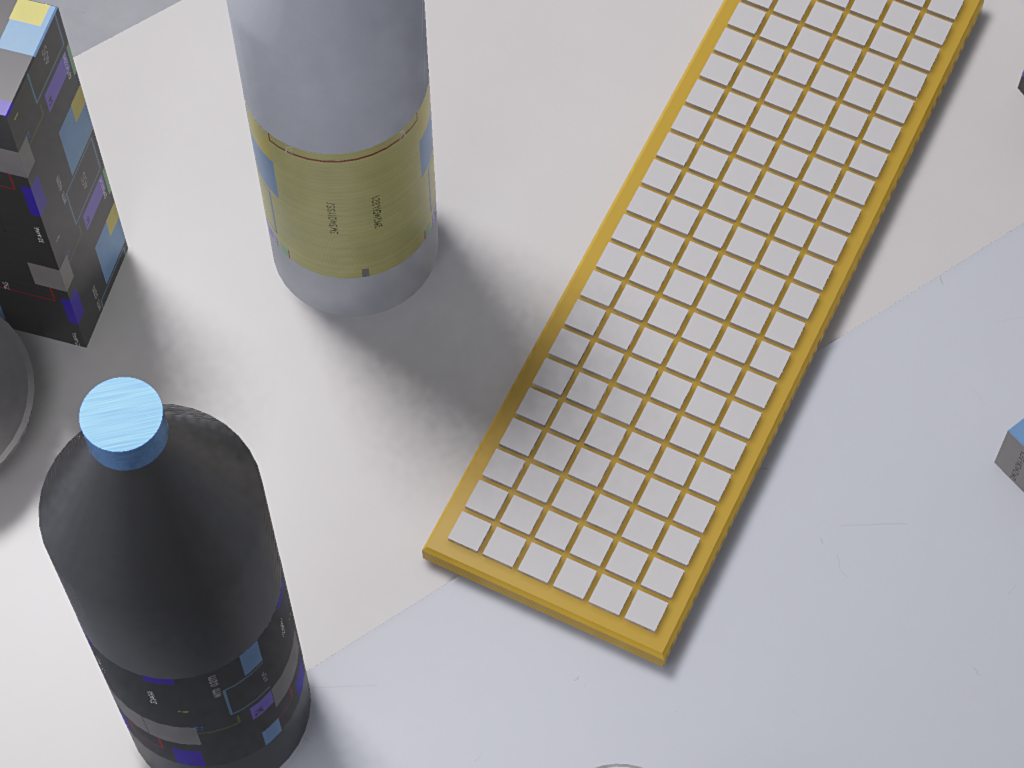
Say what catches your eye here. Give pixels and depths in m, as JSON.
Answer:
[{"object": "bottle", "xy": [177, 581], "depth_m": 0.880}]

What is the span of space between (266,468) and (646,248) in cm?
22.8

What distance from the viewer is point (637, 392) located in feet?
3.84

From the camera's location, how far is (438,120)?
1.26 metres

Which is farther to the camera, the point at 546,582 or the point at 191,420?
the point at 546,582

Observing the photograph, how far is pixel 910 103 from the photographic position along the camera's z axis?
1.25 metres

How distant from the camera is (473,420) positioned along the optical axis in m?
1.18

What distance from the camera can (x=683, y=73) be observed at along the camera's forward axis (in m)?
1.26

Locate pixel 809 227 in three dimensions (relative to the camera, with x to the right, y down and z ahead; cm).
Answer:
(15.6, -8.2, 121.4)

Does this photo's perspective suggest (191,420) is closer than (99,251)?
Yes

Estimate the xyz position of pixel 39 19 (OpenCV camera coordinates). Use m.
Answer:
(-0.211, -0.163, 1.035)

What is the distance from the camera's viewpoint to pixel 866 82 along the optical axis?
4.119ft

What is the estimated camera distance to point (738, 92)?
1255mm

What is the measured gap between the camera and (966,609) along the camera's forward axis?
1.13 m

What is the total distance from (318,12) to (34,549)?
32.7cm

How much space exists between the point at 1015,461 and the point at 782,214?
18.1 centimetres

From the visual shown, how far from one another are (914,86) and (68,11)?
3.747 feet

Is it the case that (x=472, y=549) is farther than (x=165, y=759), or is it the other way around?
(x=472, y=549)
